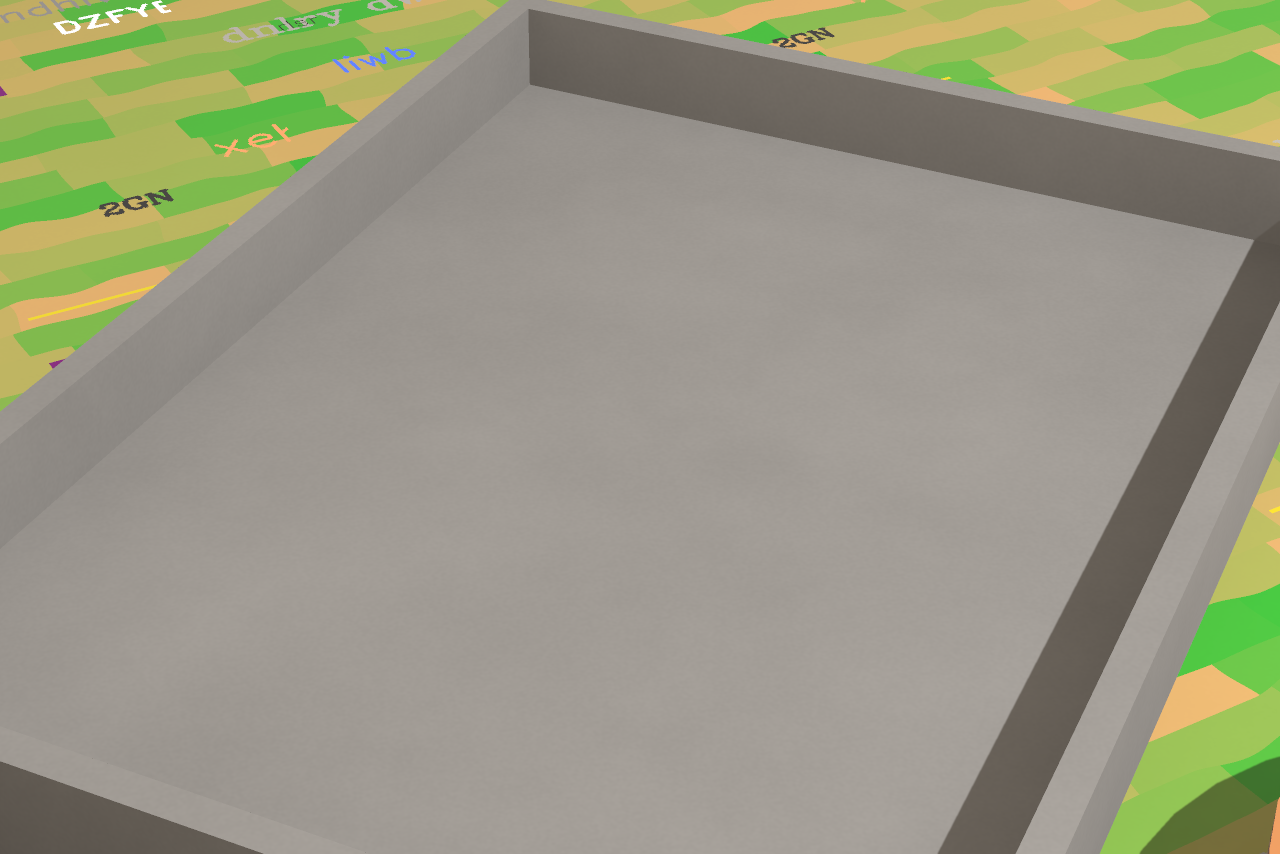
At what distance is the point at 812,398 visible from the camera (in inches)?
16.97

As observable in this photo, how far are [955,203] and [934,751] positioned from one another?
16.6cm

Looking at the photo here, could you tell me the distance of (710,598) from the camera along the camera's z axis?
383 millimetres

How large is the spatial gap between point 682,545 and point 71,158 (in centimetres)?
18.7

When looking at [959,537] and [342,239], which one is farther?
[342,239]

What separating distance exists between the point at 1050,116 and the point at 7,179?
213mm

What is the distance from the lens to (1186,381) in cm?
43.7

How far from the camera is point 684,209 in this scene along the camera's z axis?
0.488 metres

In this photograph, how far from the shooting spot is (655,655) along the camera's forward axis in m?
0.372

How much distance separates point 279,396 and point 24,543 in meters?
0.056

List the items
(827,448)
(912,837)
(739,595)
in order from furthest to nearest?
1. (827,448)
2. (739,595)
3. (912,837)

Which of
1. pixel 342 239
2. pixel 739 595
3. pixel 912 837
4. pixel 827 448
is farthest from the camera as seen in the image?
pixel 342 239

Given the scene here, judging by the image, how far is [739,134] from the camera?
515 millimetres

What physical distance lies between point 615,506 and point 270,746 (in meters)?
0.078

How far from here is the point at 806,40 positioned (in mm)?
561

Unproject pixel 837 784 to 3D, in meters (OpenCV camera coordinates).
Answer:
(0.028, 0.051, 0.348)

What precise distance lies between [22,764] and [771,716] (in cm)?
10.8

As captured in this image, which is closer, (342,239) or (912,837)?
(912,837)

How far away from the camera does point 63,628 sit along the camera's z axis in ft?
1.234

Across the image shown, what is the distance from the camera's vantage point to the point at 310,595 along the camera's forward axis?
1.257 feet

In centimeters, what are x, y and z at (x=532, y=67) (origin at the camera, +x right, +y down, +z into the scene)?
(-2.3, -7.8, 53.2)

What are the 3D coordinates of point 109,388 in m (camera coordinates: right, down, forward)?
(-0.089, -0.006, 0.411)
